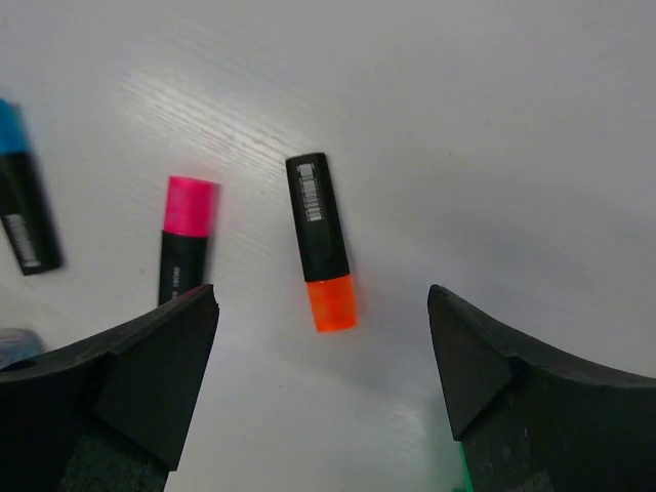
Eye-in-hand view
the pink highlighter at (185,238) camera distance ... 23.3 cm
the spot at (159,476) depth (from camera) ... 10.3 cm
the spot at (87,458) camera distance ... 7.4 cm
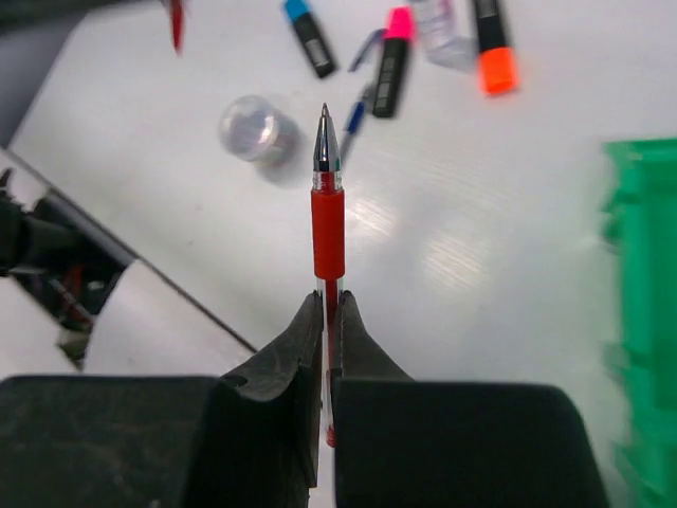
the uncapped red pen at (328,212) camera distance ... 12.8 cm
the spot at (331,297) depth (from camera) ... 13.8 cm
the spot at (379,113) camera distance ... 37.9 cm
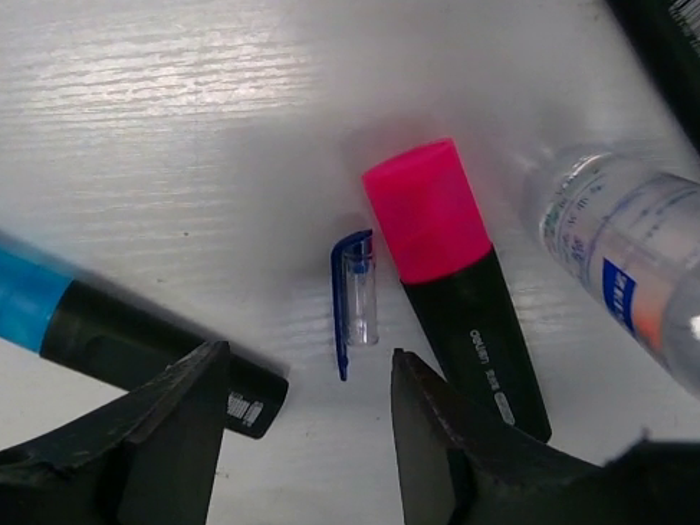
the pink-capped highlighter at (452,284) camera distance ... 15.5 cm
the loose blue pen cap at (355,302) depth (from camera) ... 17.4 cm
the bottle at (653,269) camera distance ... 9.8 cm
